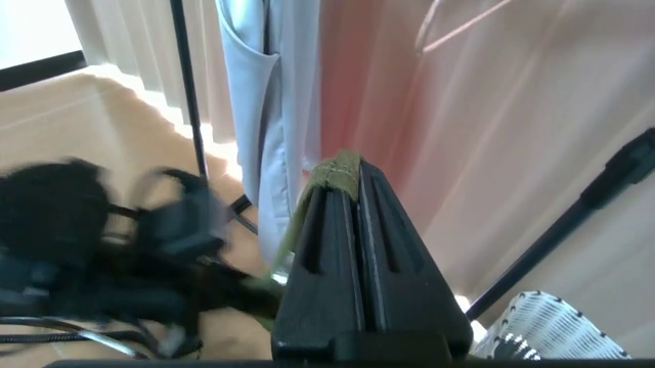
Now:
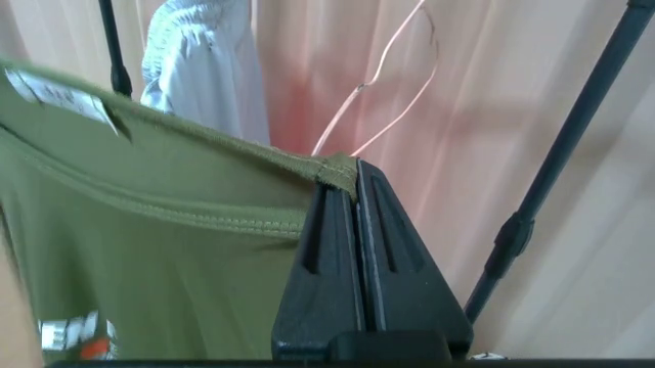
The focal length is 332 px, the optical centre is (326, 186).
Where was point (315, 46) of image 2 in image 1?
out of view
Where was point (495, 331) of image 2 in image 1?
[546, 273]
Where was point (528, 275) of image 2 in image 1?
[602, 219]
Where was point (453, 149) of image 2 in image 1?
[548, 63]
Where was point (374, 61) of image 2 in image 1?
out of view
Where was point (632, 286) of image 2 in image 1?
out of view
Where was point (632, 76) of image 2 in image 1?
out of view
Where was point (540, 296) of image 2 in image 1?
[610, 243]
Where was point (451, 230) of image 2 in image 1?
[521, 161]
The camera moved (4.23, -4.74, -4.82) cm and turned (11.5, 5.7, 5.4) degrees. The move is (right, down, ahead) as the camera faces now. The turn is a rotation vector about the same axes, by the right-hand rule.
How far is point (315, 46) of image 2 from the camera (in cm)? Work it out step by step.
Match in image 1: out of view, so can't triangulate
Depth ≈ 67.1 cm
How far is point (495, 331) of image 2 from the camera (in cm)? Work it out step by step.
Match in image 1: (546, 273)
Lens distortion: small
Corrected for the turn = (546, 273) rotated by (-11.5, -5.7, -5.4) degrees = (524, 321)
Disparity in x = 524 - 495 = 29 px
Pixels from centre = 524 - 326 = 198 px
Depth = (focal length × move right - pixels from centre × move ahead) / disparity = (332 × 4.23 - 198 × (-4.82)) / 29 = (1404.36 - (-954.36)) / 29 = 2358.72 / 29 = 81.3 cm
